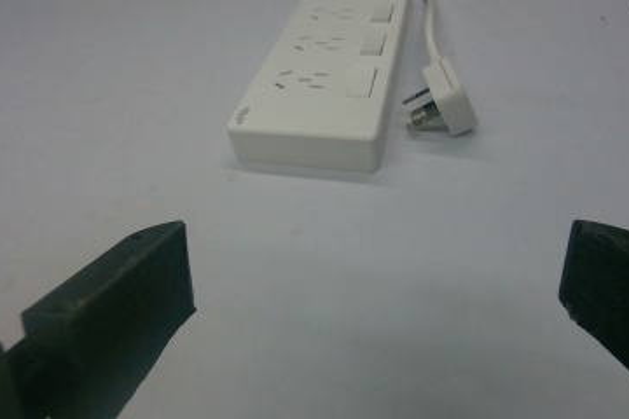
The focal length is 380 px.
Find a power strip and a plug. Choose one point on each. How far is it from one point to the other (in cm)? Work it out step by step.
Power strip: at (310, 119), depth ≈ 21.0 cm
Plug: at (451, 107), depth ≈ 20.4 cm
Offset across the image ≈ 7.7 cm
Depth offset = 21.0 - 20.4 = 0.6 cm
Total distance = sqrt(offset across the image^2 + depth offset^2) = sqrt(7.7^2 + 0.6^2) = 7.7 cm
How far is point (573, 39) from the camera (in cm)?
28.0
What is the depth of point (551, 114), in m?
0.231
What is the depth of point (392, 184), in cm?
20.7
